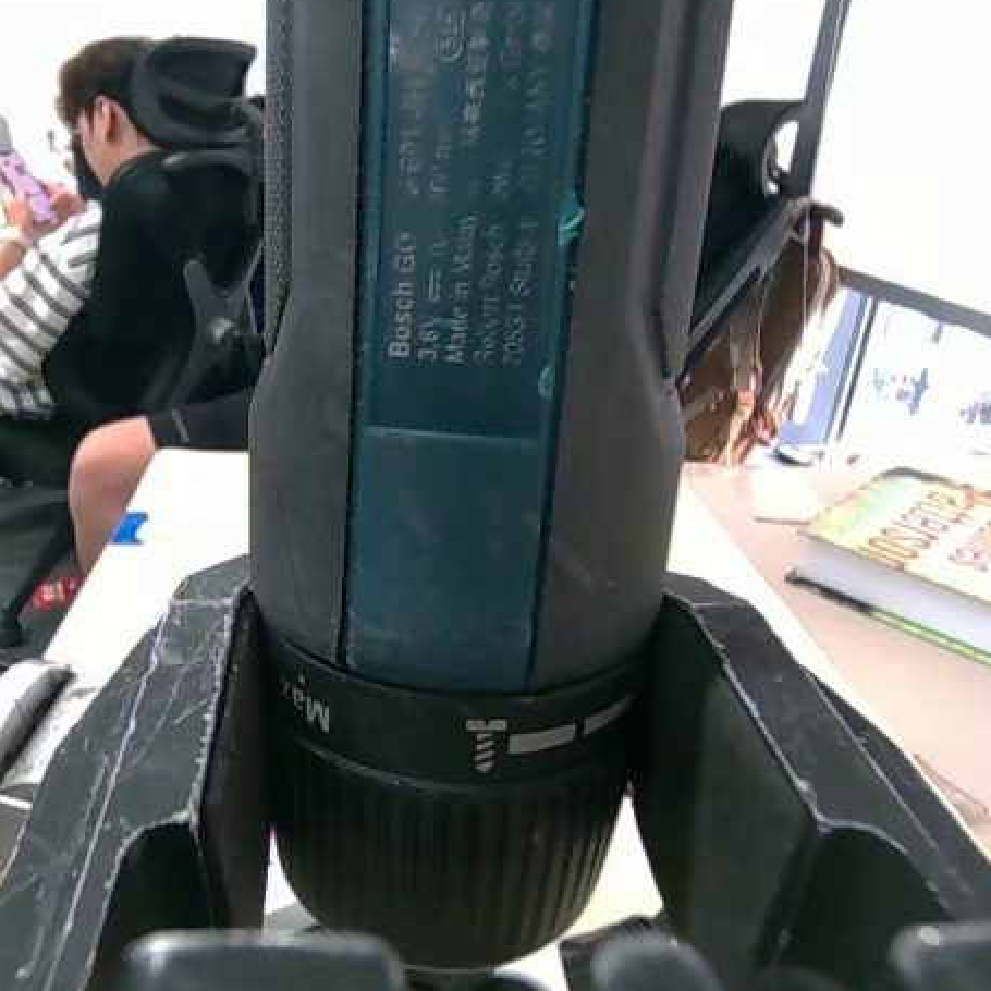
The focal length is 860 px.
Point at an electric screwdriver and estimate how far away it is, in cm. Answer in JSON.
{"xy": [491, 136], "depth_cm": 5.8}
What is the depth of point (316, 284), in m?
0.063
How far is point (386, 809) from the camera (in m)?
0.073
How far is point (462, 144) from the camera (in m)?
0.058
